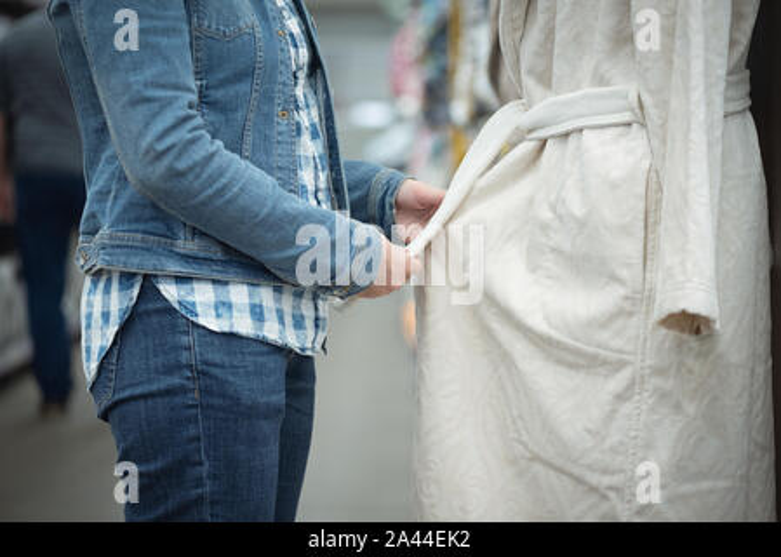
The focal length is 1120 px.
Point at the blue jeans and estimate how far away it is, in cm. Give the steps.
Pixel: (206, 418)
Opposite edges: (120, 331), (296, 507)
Apparent size = √((296 − 120)² + (507 − 331)²) = 249 px
Real size ≈ 33.8 cm
Depth = focal length × real size / apparent size = 1120 × 33.8 / 249 = 152.0 cm
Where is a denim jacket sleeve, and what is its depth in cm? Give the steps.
Pixel: (373, 192)
Opposite edges: (360, 161), (390, 237)
Apparent size = √((390 − 360)² + (237 − 161)²) = 82 px
Real size ≈ 13.7 cm
Depth = focal length × real size / apparent size = 1120 × 13.7 / 82 = 187.1 cm
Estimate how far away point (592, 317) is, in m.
1.645
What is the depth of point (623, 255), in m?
1.624
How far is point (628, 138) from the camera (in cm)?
164.7
